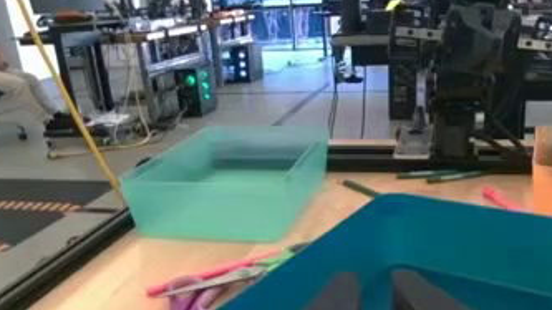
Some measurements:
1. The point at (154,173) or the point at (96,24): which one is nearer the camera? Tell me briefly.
the point at (154,173)
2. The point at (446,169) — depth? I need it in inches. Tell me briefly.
Estimated at 28.5 inches.
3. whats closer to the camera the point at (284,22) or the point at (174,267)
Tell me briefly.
Closer: the point at (174,267)
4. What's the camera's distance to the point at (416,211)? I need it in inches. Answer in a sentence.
It's about 17.9 inches away.
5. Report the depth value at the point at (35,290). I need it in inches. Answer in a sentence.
The point at (35,290) sits about 19.3 inches away.
